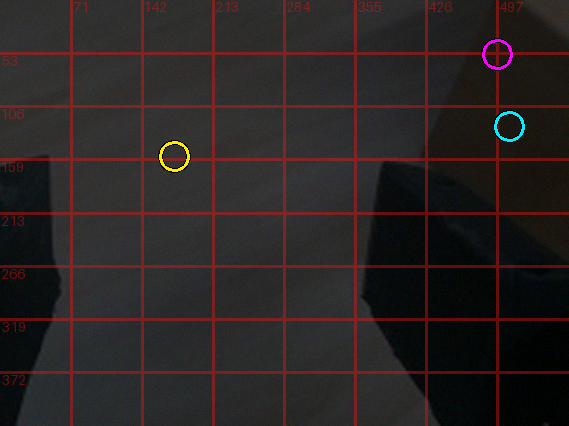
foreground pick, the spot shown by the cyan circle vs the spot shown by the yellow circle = The spot shown by the cyan circle.
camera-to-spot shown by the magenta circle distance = 187 mm.
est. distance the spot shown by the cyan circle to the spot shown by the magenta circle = 21 mm.
